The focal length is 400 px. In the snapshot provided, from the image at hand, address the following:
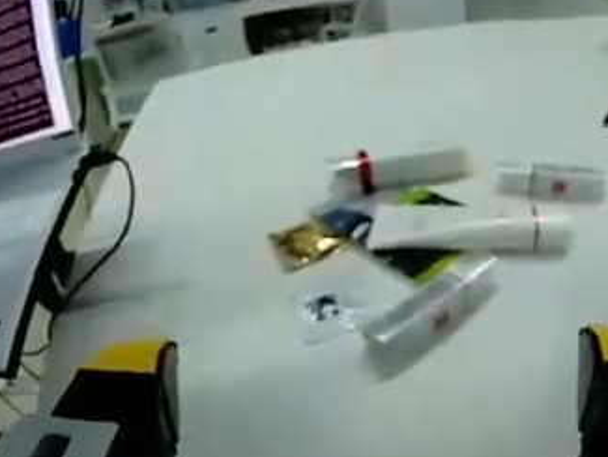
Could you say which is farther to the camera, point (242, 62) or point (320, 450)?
point (242, 62)

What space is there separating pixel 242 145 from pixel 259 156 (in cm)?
5.8

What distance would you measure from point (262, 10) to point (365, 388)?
2.464 m

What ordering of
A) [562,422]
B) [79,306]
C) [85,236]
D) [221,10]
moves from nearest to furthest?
[562,422] < [79,306] < [85,236] < [221,10]

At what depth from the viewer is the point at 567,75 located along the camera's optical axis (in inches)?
25.34

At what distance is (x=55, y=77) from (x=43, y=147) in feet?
0.229

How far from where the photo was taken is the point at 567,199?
36.4cm

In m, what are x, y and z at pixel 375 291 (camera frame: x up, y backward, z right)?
(-0.054, -0.334, 0.059)

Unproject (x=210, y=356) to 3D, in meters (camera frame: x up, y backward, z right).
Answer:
(-0.106, -0.310, -0.078)

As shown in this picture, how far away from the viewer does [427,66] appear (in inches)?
31.09

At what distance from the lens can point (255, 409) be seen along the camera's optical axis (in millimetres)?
267

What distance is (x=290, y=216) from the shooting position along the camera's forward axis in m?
0.443

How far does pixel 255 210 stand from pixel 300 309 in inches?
6.49

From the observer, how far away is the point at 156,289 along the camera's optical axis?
0.384m

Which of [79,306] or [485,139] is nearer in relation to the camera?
[79,306]

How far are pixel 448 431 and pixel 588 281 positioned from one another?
0.595 ft

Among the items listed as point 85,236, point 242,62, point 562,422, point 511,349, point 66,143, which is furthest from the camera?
point 242,62

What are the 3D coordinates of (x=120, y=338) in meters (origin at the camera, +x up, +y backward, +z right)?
(-0.107, -0.337, -0.173)

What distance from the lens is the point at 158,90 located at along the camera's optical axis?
97.0 centimetres

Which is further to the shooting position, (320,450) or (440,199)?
(440,199)

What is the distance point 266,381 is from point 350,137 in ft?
1.274

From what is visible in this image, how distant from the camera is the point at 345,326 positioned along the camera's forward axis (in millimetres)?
311

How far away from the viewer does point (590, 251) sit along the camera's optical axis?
11.93 inches
